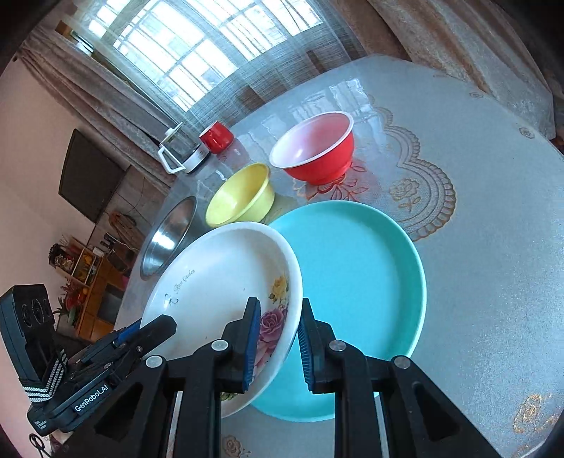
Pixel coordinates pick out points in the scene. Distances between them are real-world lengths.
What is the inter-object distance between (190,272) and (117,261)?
99.91 inches

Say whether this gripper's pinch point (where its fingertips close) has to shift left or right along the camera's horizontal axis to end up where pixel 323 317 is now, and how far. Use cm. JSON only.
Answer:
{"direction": "right", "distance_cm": 3.6}

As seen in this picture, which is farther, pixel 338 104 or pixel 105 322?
pixel 105 322

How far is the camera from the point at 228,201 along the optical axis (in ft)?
1.096

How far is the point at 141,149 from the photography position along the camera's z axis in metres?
1.036

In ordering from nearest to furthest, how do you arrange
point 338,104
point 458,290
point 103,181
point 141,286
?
point 458,290 < point 338,104 < point 141,286 < point 103,181

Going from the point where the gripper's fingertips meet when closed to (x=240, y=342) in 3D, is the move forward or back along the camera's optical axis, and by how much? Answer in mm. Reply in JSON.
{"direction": "back", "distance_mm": 47}

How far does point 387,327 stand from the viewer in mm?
131

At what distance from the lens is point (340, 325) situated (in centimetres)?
15.4

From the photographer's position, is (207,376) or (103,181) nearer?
(207,376)

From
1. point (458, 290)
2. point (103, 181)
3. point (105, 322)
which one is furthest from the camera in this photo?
point (105, 322)

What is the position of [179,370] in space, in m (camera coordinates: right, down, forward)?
(-0.037, 0.047, 0.066)

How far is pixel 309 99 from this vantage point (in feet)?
1.552

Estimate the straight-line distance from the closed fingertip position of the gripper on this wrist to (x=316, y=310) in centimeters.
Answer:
5.7

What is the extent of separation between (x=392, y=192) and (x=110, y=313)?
3.395 m

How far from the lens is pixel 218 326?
161 mm

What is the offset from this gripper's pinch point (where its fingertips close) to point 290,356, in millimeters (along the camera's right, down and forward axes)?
(10, 54, 33)

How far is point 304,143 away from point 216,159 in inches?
16.96

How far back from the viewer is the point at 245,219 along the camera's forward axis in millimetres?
262

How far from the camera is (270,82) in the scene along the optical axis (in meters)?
0.823

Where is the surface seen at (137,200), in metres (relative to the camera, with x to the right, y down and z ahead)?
(-1.180, -0.386, 1.526)

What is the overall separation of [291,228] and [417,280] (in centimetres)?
14.6

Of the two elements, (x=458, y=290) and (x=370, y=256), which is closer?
(x=458, y=290)

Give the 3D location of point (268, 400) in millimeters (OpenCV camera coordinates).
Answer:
(-7, 126, 145)

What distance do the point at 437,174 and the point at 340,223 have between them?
11.8 centimetres

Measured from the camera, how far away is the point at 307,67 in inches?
29.55
